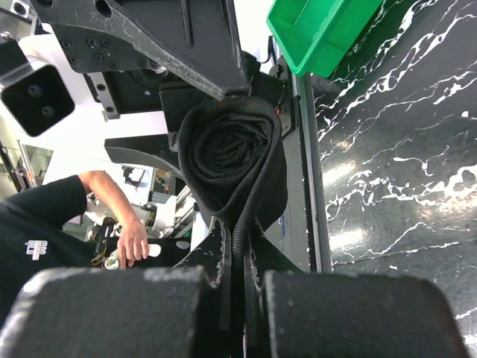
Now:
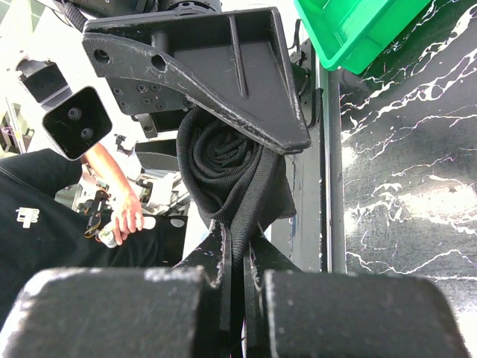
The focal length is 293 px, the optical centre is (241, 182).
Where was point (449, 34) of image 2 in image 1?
[397, 31]
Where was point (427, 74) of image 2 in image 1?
[383, 68]
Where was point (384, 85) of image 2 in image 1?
[349, 83]
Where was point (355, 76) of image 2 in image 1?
[325, 79]
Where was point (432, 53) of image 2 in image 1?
[386, 49]
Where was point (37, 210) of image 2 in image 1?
[45, 242]
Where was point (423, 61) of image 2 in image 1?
[379, 57]
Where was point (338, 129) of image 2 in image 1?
[315, 130]
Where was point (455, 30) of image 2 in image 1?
[401, 27]
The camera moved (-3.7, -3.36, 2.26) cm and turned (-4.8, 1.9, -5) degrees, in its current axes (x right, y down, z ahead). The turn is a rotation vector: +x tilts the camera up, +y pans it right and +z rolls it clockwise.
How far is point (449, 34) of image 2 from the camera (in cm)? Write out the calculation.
Match in image 1: (397, 31)
Lens distortion: small
With the camera's turn undone = (397, 31) rotated by (4.8, -1.9, 5) degrees = (405, 16)
Parallax in x = 405 - 449 = -44 px
Pixels from centre = 405 - 241 = 164 px
Depth = (focal length × move right - pixels from centre × move ahead) / parallax = (293 × (-3.7) - 164 × 2.26) / (-44) = (-1084.1 - 370.64) / (-44) = -1454.74 / (-44) = 33.1 cm
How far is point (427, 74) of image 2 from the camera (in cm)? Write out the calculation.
Match in image 1: (383, 68)
Lens distortion: small
With the camera's turn undone = (383, 68) rotated by (4.8, -1.9, 5) degrees = (386, 54)
Parallax in x = 386 - 427 = -41 px
Pixels from centre = 386 - 241 = 145 px
Depth = (focal length × move right - pixels from centre × move ahead) / parallax = (293 × (-3.7) - 145 × 2.26) / (-41) = (-1084.1 - 327.7) / (-41) = -1411.8 / (-41) = 34.4 cm
